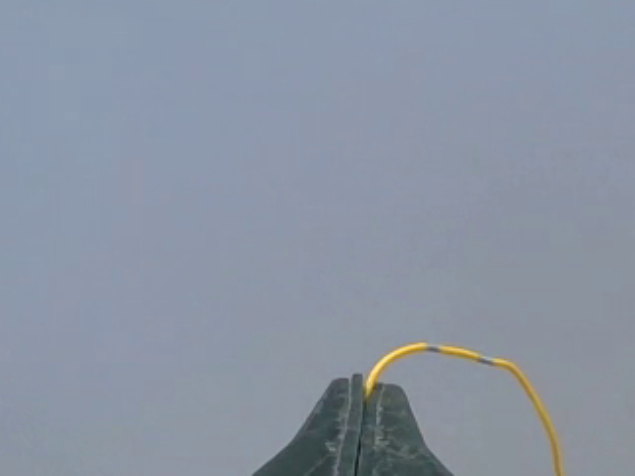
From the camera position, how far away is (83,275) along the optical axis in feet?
1.86

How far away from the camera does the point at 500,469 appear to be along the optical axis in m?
0.64

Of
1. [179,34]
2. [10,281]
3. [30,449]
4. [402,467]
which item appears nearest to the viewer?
[402,467]

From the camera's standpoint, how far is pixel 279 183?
21.95 inches

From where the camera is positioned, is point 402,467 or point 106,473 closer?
point 402,467

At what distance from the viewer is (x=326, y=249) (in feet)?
1.88

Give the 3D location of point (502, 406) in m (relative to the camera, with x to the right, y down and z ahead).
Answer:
(0.156, 0.141, 0.623)

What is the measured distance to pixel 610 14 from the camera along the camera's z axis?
21.24 inches

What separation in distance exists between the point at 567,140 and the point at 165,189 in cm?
29.3

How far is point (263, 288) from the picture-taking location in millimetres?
579

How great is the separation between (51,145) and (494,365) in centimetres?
36.2

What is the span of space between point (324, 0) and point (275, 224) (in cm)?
15.6

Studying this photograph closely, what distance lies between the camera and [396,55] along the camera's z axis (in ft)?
1.76

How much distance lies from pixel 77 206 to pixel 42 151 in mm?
42

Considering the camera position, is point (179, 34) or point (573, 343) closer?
point (179, 34)

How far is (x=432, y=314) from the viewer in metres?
0.60

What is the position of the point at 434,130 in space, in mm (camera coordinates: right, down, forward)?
(84, -77, 554)

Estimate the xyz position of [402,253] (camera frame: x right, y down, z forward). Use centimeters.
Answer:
(6.5, 1.2, 58.0)

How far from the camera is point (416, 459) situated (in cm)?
9.8

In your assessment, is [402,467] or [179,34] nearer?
[402,467]

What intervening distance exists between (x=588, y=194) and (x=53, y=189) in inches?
15.27

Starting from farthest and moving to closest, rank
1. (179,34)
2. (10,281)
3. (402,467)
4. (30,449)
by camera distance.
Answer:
(30,449)
(10,281)
(179,34)
(402,467)

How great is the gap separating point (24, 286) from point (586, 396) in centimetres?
45.2
